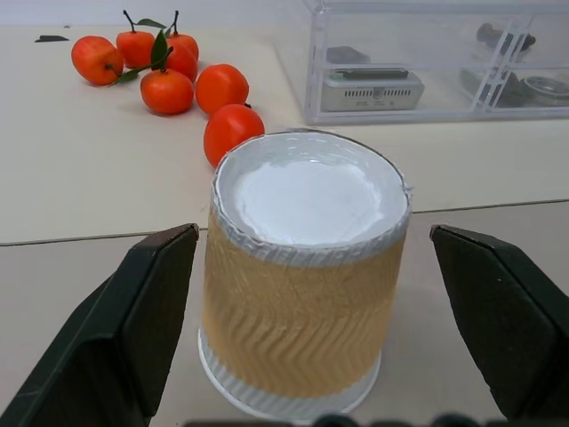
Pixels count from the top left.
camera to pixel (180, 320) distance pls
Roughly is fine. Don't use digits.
nine centimetres

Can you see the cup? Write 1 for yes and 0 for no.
1

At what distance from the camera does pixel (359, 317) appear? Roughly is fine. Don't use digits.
ten centimetres

